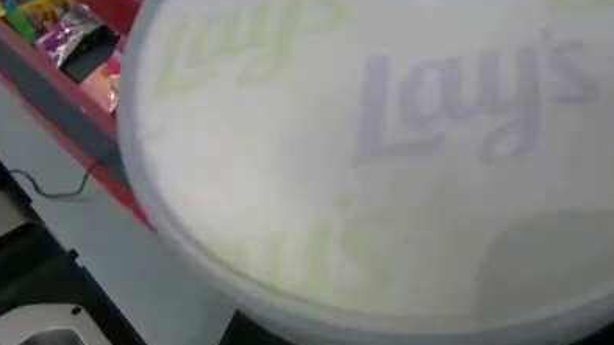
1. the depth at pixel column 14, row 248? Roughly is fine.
Depth: 50 cm.
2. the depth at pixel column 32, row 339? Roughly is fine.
Depth: 45 cm.
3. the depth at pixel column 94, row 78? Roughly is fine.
Depth: 106 cm.
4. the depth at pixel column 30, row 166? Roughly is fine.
Depth: 154 cm.
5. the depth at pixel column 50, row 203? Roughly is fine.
Depth: 148 cm.
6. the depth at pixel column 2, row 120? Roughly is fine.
Depth: 164 cm.
